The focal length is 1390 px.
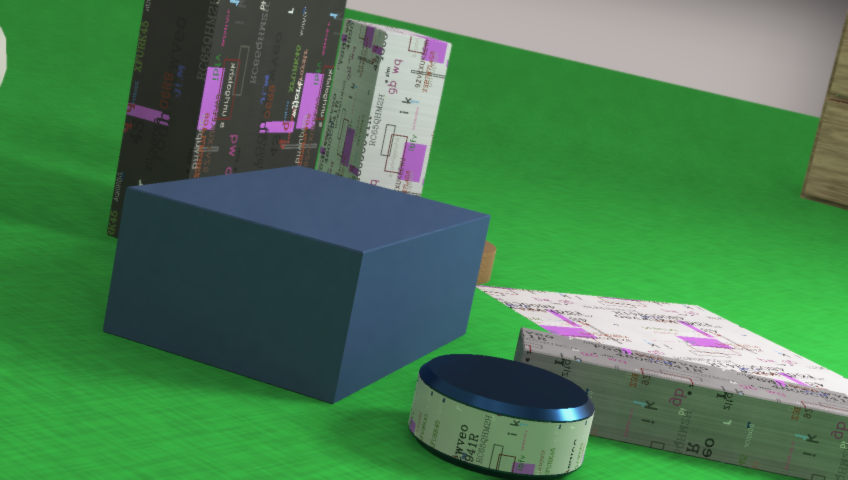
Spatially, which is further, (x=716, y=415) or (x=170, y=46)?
(x=170, y=46)

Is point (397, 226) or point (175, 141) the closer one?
point (397, 226)

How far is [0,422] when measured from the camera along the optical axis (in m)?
0.570

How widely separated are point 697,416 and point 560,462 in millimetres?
113

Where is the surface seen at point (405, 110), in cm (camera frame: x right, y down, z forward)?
(-1.5, -10.3, 110.0)

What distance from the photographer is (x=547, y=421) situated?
62.0 centimetres

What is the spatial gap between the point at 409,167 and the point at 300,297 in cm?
44.4

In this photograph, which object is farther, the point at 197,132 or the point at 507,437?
the point at 197,132

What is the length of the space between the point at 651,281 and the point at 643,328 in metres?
0.197

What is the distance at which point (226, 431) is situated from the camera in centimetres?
61.4

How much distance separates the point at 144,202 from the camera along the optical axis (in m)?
0.705

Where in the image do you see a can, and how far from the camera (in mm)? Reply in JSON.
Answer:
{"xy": [500, 417], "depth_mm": 617}

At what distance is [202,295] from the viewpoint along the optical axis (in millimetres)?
699

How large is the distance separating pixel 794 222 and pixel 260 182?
1.169 metres

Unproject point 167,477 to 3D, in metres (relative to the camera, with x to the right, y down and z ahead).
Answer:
(-0.102, 0.094, 0.549)

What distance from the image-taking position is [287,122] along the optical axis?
1001mm

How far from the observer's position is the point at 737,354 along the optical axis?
974mm

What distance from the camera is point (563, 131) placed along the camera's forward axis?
246.1 centimetres
